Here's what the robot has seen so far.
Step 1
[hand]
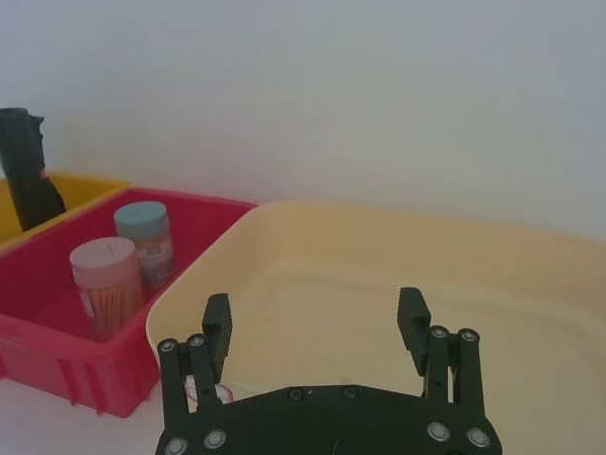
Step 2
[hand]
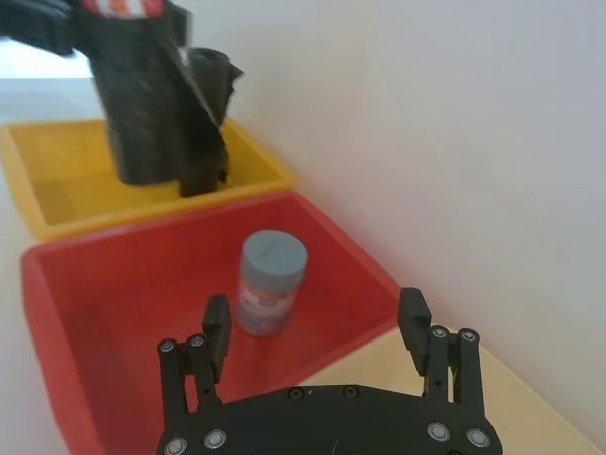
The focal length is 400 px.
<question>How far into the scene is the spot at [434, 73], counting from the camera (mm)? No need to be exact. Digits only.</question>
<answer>283</answer>
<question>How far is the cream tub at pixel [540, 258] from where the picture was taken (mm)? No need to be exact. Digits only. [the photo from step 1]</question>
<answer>350</answer>
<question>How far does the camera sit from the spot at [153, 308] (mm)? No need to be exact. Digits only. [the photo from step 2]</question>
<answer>323</answer>
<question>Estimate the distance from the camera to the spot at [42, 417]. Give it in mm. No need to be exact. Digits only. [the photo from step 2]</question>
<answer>253</answer>
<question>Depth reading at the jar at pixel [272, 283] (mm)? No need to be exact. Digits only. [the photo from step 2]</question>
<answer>283</answer>
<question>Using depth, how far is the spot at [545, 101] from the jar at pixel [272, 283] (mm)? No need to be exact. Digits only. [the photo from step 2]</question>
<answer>206</answer>
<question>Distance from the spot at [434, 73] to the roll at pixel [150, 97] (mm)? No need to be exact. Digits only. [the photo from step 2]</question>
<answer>197</answer>
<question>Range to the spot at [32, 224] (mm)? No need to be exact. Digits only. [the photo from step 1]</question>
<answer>449</answer>
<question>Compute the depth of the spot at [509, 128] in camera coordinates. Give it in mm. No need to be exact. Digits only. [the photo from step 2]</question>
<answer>252</answer>
